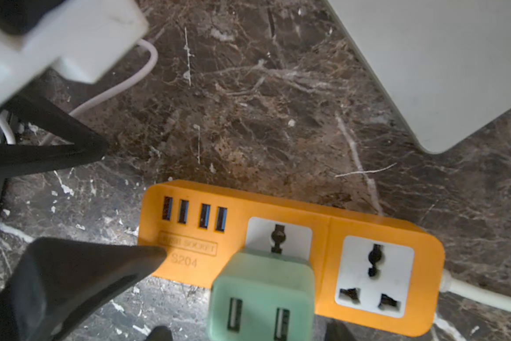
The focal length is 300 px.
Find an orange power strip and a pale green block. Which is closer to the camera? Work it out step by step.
Orange power strip: pixel (329, 239), depth ≈ 15.1 cm
Pale green block: pixel (259, 308), depth ≈ 11.1 cm
Depths: 11.1 < 15.1
Closer: pale green block
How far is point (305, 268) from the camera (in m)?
0.136
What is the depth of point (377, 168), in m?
0.176
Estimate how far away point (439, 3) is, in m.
0.157
